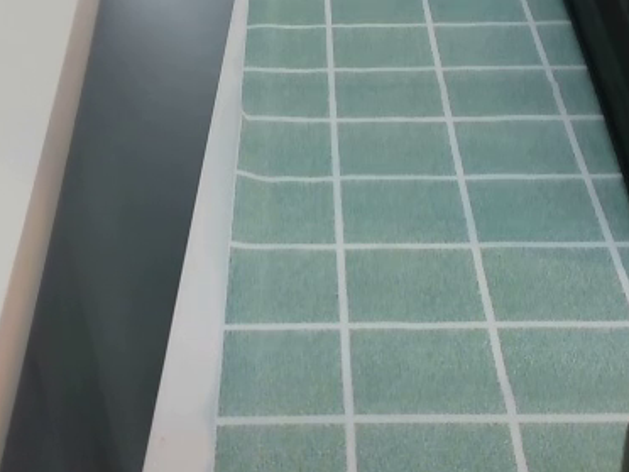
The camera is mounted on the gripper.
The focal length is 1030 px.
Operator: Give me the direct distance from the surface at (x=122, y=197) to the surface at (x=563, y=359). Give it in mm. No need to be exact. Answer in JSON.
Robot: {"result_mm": 452}
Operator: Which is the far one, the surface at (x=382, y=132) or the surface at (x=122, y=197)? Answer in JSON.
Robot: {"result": "surface at (x=122, y=197)"}
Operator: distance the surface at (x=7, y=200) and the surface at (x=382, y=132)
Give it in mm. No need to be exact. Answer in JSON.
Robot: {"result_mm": 152}
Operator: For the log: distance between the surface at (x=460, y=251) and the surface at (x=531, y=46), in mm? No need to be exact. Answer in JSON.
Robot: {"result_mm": 153}
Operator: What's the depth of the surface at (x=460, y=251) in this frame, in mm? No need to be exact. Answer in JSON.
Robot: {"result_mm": 360}
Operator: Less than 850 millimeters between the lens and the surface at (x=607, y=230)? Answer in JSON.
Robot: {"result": true}
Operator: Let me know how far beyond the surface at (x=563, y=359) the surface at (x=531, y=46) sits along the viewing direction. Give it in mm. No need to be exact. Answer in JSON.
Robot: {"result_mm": 155}
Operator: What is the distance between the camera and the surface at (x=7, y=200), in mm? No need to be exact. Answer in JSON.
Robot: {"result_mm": 403}
